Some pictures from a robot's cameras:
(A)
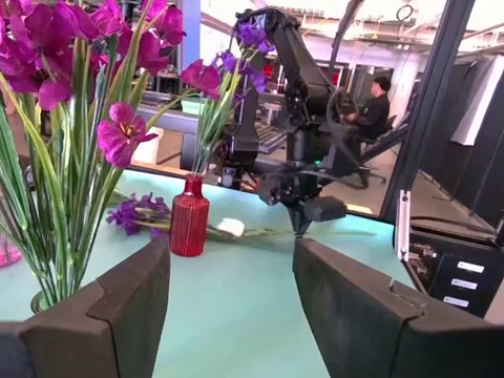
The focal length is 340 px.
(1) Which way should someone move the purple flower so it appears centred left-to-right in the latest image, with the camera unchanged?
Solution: right
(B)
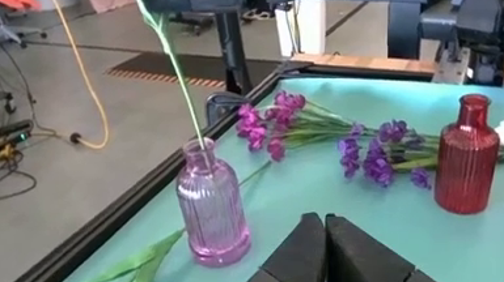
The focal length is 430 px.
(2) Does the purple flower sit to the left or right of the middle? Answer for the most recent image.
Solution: right
